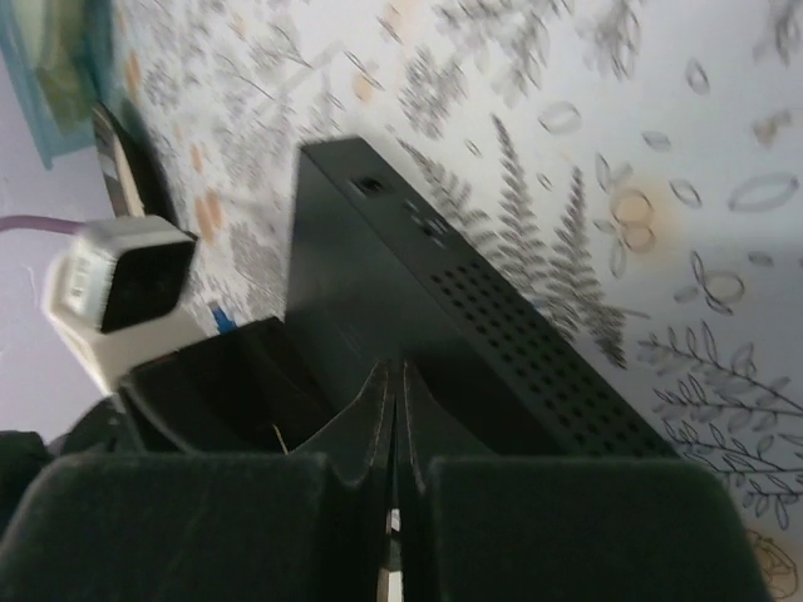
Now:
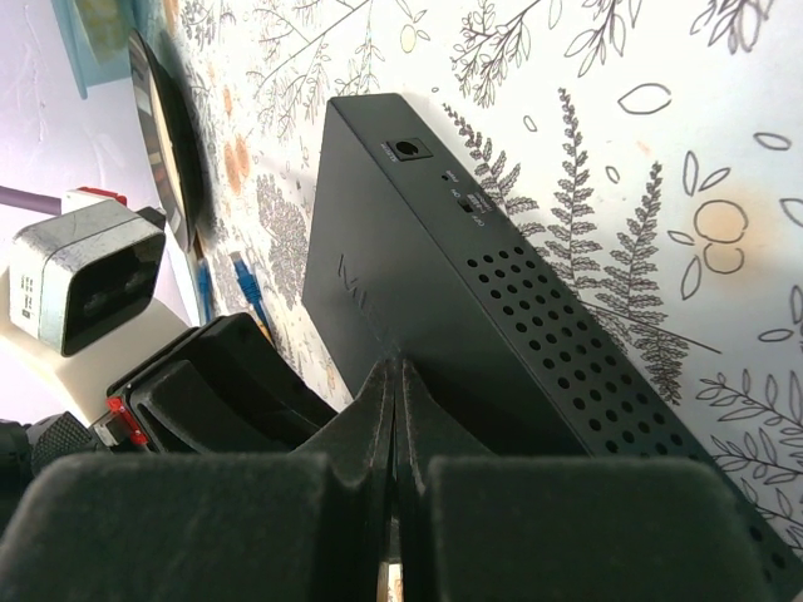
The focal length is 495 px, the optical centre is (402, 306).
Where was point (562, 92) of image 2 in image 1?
[496, 120]
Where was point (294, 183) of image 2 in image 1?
[267, 227]
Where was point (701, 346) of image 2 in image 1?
[634, 314]
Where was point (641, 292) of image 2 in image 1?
[582, 277]
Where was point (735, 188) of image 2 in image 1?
[637, 181]
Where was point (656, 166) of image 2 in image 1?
[577, 170]
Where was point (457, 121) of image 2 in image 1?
[412, 153]
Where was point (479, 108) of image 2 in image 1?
[430, 140]
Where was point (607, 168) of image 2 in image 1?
[540, 177]
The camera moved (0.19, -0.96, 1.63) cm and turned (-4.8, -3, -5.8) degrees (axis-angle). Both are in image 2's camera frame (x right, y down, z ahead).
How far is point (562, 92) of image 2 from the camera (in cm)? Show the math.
Same point in image 1: (496, 120)
Lens distortion: small
Corrected for the turn = (496, 120) rotated by (4.8, 3, 5.8) degrees = (548, 81)
Disparity in x = 548 - 562 = -14 px
Pixels from centre = 548 - 402 = 146 px
Depth = (focal length · move right - pixels from centre · move ahead) / disparity = (495 · 0.19 - 146 · 1.63) / (-14) = (94.05 - 237.98) / (-14) = -143.93 / (-14) = 10.3 cm
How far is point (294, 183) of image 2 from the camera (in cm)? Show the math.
Same point in image 1: (267, 227)
Lens distortion: small
Corrected for the turn = (267, 227) rotated by (4.8, 3, 5.8) degrees = (303, 173)
Disparity in y = 173 - 183 = -10 px
Pixels from centre = 173 - 306 = -133 px
Depth = (focal length · move down - pixels from centre · move ahead) / disparity = (495 · (-0.96) - (-133) · 1.63) / (-10) = (-475.2 - (-216.79)) / (-10) = -258.41 / (-10) = 25.8 cm
